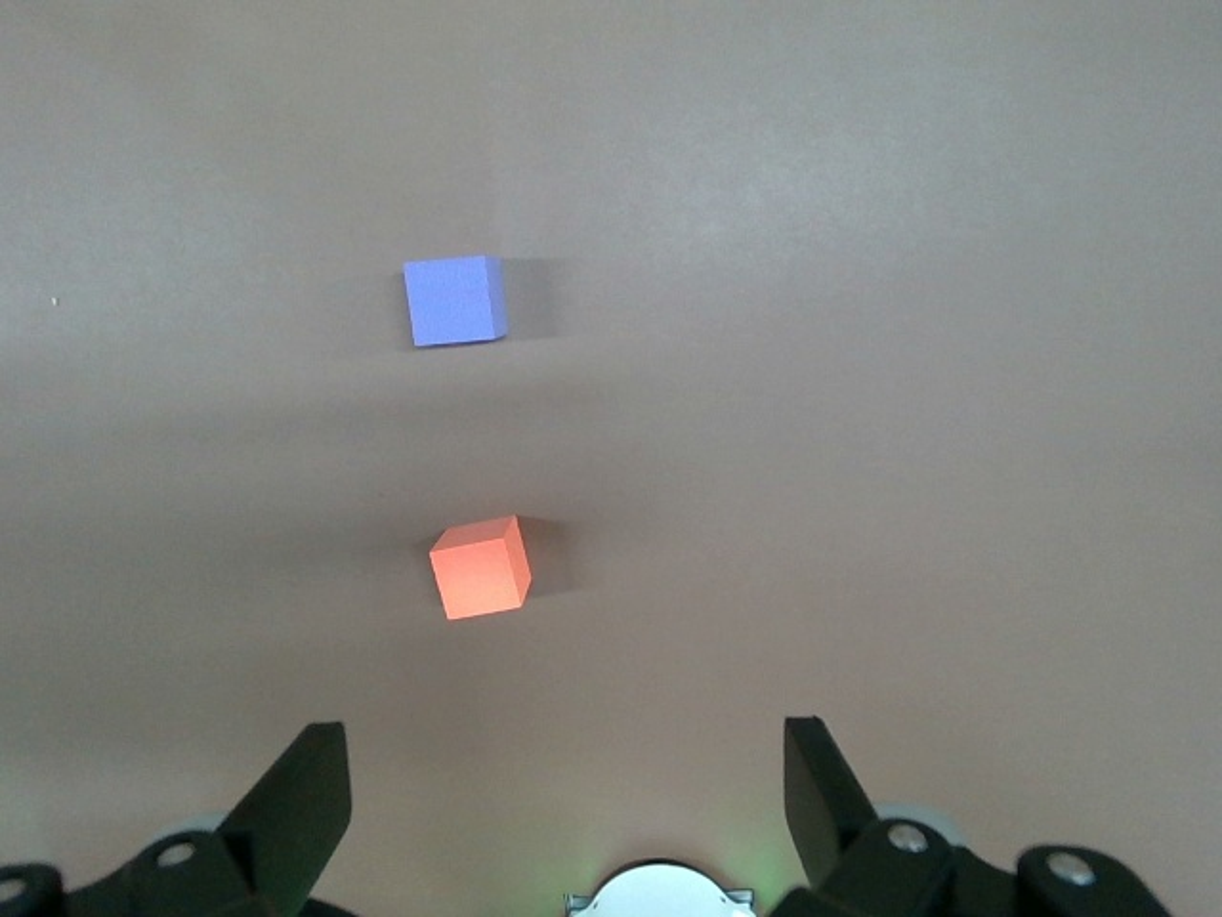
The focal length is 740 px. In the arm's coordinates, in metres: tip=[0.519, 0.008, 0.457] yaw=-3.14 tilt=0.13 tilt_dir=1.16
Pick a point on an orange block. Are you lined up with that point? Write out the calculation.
Orange block: at (482, 568)
Spot straight below the gripper: (624, 405)
Error right in the picture: about -0.113 m
Error up in the picture: about -0.121 m
Picture right, in the arm's axes = (cos(yaw), sin(yaw)) = (cos(-3.14), sin(-3.14)) = (-1.000, -0.002)
Picture up, in the arm's axes = (-sin(yaw), cos(yaw)) = (0.002, -1.000)
Move = error right * picture right + error up * picture up = -0.113 * (-1.000, -0.002) + (-0.121) * (0.002, -1.000) = (0.113, 0.121) m
New position = tip + move = (0.519, 0.008) + (0.113, 0.121) = (0.632, 0.129) m
Length of the move = sqrt(0.113^2 + 0.121^2) = 0.166 m
Lined up (within 0.02 m)? 0.166 >= 0.02, so no
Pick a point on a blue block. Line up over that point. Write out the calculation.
Blue block: at (455, 295)
Spot straight below the gripper: (624, 405)
Error right in the picture: about -0.120 m
Error up in the picture: about 0.092 m
Picture right, in the arm's axes = (cos(yaw), sin(yaw)) = (cos(-3.14), sin(-3.14)) = (-1.000, -0.002)
Picture up, in the arm's axes = (-sin(yaw), cos(yaw)) = (0.002, -1.000)
Move = error right * picture right + error up * picture up = -0.120 * (-1.000, -0.002) + 0.092 * (0.002, -1.000) = (0.120, -0.092) m
New position = tip + move = (0.519, 0.008) + (0.120, -0.092) = (0.639, -0.084) m
Length of the move = sqrt(0.120^2 + (-0.092)^2) = 0.151 m
Lined up before the move (within 0.02 m)? 0.151 >= 0.02, so no
